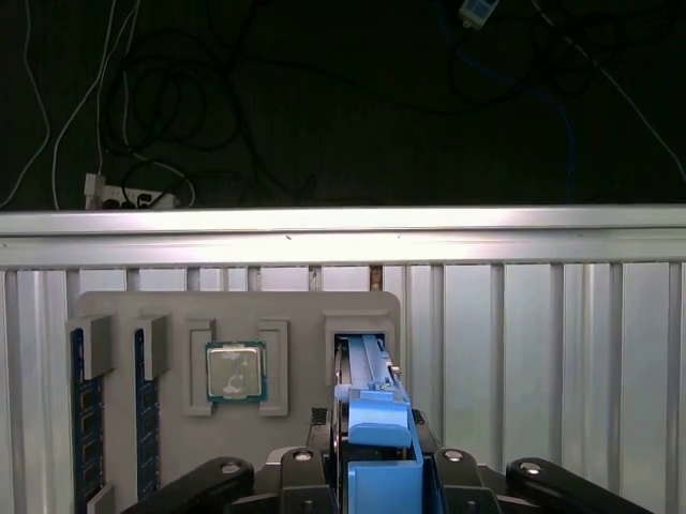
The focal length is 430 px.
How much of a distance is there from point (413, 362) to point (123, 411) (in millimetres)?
191

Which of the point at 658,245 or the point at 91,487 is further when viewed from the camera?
the point at 658,245

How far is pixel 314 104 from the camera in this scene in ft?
3.590

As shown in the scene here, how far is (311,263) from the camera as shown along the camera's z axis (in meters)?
0.279

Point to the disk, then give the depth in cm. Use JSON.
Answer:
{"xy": [370, 412], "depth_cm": 12.5}

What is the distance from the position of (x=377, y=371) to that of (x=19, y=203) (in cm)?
130.5

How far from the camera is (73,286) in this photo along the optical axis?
0.908ft

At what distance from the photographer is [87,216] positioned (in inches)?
10.79

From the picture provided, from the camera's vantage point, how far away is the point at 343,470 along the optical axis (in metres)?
0.119

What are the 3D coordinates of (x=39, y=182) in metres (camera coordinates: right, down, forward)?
(-0.809, -0.214, 1.116)

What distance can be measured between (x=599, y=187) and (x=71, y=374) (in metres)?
1.233

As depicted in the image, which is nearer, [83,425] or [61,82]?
[83,425]

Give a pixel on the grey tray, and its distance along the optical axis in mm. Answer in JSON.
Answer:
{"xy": [289, 311], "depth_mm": 270}

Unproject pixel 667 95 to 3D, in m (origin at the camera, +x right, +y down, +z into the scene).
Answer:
(0.852, -0.439, 1.102)

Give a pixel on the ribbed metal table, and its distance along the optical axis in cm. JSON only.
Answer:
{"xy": [537, 354], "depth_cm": 28.2}

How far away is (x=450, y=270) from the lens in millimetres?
280

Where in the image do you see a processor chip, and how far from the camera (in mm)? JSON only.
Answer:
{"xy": [235, 374], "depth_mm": 259}

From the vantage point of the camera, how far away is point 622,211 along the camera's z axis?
0.277 metres

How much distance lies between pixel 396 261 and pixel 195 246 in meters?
0.132

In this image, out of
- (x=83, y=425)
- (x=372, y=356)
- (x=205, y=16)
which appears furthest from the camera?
(x=205, y=16)

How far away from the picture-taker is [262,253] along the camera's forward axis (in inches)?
10.94
